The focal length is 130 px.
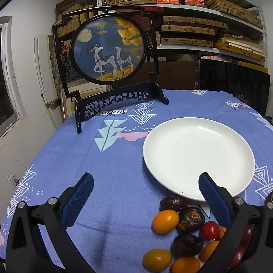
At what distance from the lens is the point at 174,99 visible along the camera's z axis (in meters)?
0.57

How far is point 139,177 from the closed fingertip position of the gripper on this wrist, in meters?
0.13

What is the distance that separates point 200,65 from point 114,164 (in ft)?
3.80

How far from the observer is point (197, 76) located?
106.4 cm

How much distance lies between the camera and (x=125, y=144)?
340 millimetres

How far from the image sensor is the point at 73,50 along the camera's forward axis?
0.34 m

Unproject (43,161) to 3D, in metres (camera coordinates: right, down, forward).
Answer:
(-0.283, 0.073, 0.310)

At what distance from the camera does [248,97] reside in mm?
948

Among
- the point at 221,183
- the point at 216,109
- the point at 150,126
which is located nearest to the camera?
the point at 221,183

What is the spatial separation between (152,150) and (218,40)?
1.47 m

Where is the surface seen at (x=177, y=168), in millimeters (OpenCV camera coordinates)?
(82, 64, 244)

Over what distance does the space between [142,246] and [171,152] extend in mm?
205

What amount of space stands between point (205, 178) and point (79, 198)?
101 mm

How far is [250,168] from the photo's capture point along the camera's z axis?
0.586 feet

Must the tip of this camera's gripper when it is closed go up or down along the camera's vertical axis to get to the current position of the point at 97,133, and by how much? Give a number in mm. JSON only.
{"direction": "up", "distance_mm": 46}

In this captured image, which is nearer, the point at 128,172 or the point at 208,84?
the point at 128,172

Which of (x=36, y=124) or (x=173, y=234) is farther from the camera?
(x=36, y=124)

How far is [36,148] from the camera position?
100.9 centimetres

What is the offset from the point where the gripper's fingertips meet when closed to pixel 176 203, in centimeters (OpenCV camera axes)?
(4.7, 6.1, 3.3)

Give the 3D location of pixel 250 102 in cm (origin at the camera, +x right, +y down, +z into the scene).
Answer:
(122.7, -38.6, 96.4)

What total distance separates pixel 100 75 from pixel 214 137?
17.20 inches

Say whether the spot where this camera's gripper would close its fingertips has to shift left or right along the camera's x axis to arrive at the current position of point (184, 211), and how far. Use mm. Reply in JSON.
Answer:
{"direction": "right", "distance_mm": 60}

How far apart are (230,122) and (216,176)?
0.25m

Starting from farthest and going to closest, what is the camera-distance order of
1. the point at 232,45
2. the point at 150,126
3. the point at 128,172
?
the point at 232,45
the point at 150,126
the point at 128,172

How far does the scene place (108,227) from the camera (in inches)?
6.60

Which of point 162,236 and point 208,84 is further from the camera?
point 208,84

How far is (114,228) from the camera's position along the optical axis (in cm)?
16.6
